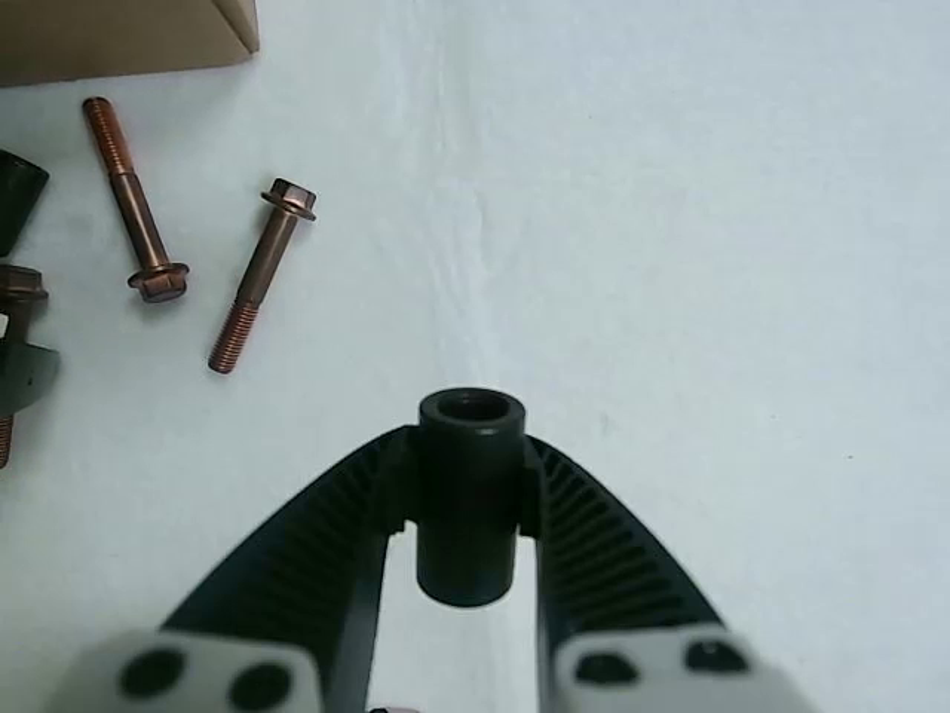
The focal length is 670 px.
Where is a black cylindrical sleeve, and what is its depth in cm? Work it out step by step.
Pixel: (471, 444)
Endpoints: (470, 389), (470, 605)
Apparent size = 605 - 389 = 216 px
Real size ≈ 4.3 cm
Distance = focal length · real size / apparent size = 670 · 4.3 / 216 = 13.3 cm
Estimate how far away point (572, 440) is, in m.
0.26
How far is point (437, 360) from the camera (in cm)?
25.4
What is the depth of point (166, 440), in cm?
24.8
